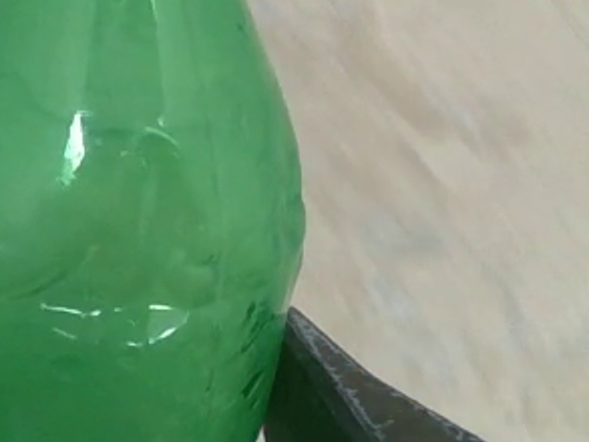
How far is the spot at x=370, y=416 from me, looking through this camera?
99 mm, roughly.
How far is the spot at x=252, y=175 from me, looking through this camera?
106 mm, roughly.
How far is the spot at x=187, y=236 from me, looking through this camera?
99 mm, roughly.
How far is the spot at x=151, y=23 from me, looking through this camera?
92 mm, roughly.
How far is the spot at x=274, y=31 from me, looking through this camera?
238 mm, roughly.
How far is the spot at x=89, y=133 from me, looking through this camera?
92 mm, roughly.
